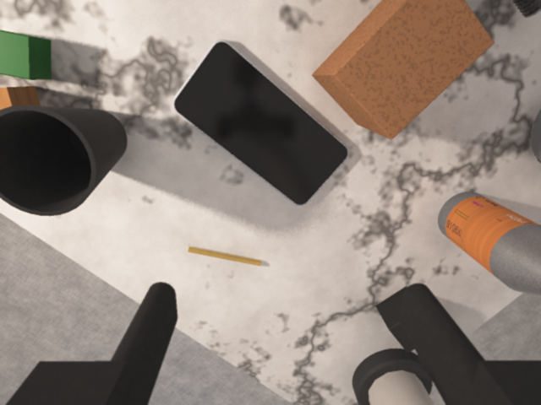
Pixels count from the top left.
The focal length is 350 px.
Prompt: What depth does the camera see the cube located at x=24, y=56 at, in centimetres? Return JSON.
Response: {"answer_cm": 25.5}

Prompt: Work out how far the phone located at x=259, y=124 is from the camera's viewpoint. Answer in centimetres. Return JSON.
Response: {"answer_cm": 30.4}

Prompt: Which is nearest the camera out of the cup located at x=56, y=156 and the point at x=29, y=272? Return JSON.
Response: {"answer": "cup located at x=56, y=156"}

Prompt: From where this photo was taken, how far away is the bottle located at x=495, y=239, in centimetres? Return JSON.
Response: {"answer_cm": 27.6}

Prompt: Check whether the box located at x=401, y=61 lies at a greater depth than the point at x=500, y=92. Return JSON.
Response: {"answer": false}

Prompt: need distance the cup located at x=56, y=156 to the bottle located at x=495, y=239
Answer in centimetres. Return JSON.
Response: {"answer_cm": 35.4}

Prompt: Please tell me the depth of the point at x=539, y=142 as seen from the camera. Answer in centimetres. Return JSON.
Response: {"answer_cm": 31.8}

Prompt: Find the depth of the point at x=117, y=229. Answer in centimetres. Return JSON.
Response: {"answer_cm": 33.7}

